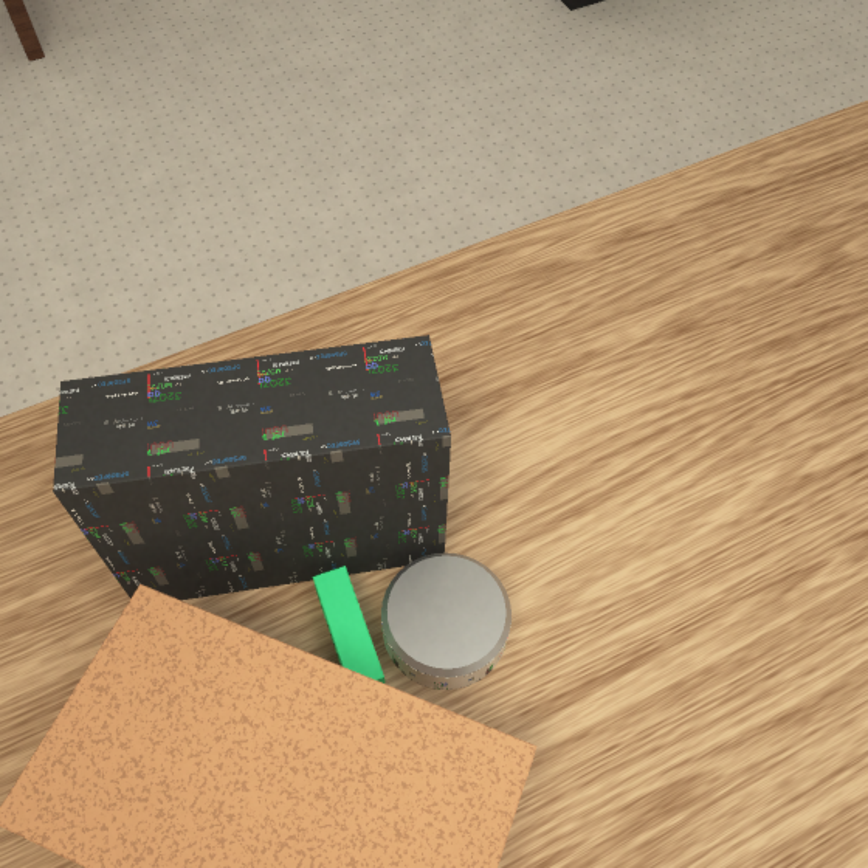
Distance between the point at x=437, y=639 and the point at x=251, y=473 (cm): 16.7 cm
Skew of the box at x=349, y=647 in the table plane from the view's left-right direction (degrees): 69 degrees
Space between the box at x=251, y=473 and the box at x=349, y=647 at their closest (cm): 0.5 cm
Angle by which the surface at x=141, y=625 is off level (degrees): 0 degrees
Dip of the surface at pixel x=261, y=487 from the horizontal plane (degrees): 90 degrees
